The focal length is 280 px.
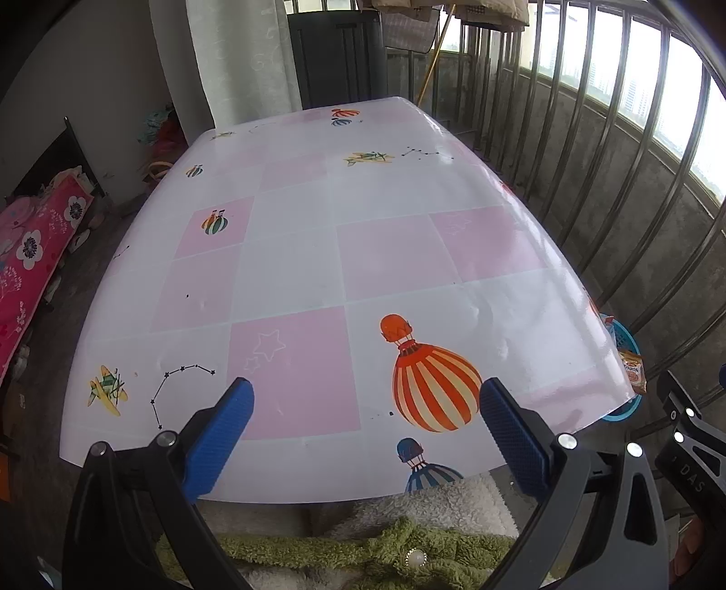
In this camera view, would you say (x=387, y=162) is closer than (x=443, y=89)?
Yes

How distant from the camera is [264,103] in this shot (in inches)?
28.53

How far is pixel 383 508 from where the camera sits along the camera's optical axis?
0.568ft

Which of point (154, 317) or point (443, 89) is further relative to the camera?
point (443, 89)

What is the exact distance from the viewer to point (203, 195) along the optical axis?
33.9 cm

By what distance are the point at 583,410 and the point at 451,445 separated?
0.11 metres

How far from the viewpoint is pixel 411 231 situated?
0.26m

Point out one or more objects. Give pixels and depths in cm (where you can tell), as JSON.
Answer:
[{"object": "table", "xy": [295, 271], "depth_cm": 23.8}, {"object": "pink floral mat", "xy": [27, 254]}, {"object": "bucket", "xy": [628, 336]}]

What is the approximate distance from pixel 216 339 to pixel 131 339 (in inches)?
4.39

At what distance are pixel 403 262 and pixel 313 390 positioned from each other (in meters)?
0.13

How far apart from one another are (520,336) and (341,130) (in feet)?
1.48

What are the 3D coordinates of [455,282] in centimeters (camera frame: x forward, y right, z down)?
(22.0, 7.4, -2.0)

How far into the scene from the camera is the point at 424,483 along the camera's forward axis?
139 millimetres

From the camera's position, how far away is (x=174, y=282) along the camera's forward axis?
0.794ft

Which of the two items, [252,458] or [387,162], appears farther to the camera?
[387,162]

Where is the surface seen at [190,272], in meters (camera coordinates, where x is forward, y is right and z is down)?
(0.248, -0.181, -0.036)

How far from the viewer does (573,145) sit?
64.9 centimetres

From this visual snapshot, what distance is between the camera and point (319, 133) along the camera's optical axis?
1.432ft
